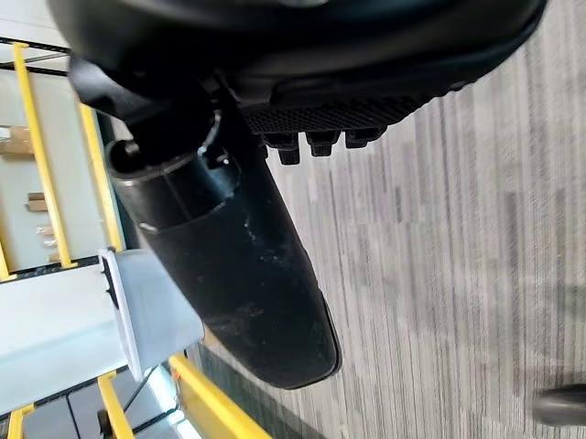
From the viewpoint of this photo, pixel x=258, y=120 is 3.4 in away.
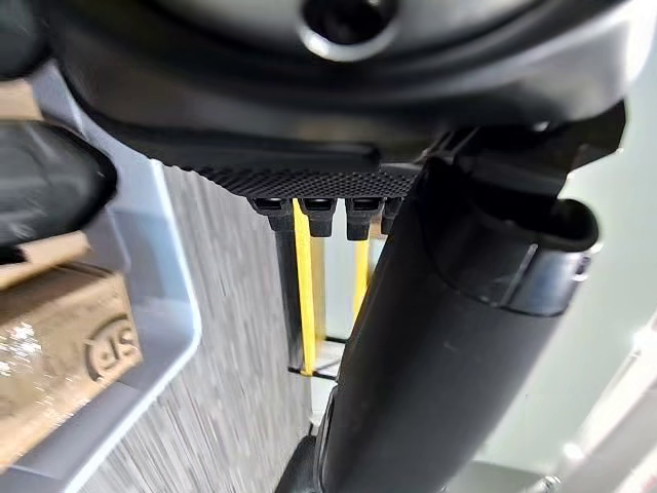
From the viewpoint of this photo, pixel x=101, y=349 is 15.2 in away.
